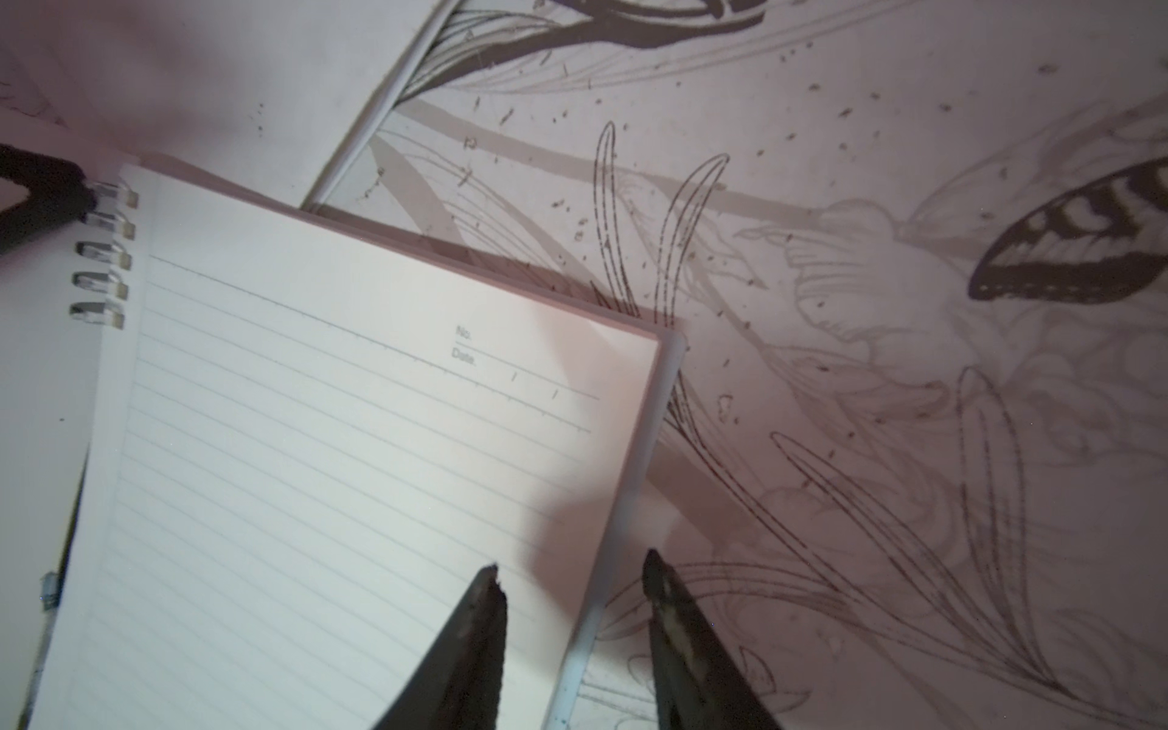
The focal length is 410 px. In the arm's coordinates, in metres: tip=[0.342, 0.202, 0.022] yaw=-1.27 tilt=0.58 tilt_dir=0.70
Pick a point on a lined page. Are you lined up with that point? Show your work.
Lined page: at (367, 424)
Spot straight below the gripper: (586, 572)
Gap right in the image ≈ -0.064 m
Gap up in the image ≈ 0.034 m
Image right, in the arm's axes = (cos(yaw), sin(yaw)) = (cos(-1.27), sin(-1.27)) = (0.296, -0.955)
Image up, in the arm's axes = (-sin(yaw), cos(yaw)) = (0.955, 0.296)
Move = gap right · image right + gap up · image up = -0.064 · (0.296, -0.955) + 0.034 · (0.955, 0.296) = (0.014, 0.071) m
Goal = tip + move = (0.342, 0.202) + (0.014, 0.071) = (0.356, 0.273) m
Distance to move = √(0.014² + 0.071²) = 0.072 m
Lined up (within 0.02 m)? 0.072 ≥ 0.02, so no
